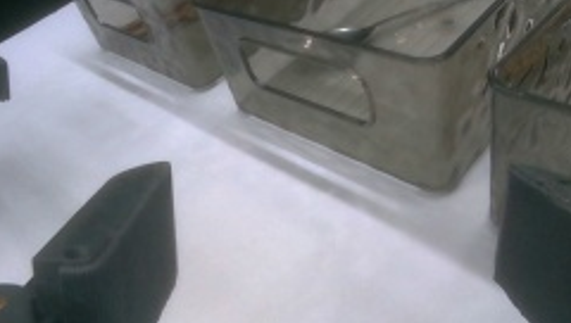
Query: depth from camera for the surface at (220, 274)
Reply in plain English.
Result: I'd say 9.4in.
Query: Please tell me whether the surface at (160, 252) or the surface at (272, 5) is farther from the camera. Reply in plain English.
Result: I think the surface at (272, 5).
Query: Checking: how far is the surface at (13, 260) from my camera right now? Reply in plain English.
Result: The surface at (13, 260) sits about 11.0in away.
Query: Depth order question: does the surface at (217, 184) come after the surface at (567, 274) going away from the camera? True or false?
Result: True
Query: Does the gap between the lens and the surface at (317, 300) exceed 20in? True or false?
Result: False
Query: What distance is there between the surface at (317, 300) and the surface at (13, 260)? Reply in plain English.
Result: Estimated: 6.8in.
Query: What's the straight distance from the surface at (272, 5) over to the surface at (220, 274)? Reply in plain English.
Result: About 7.0in, straight-line.
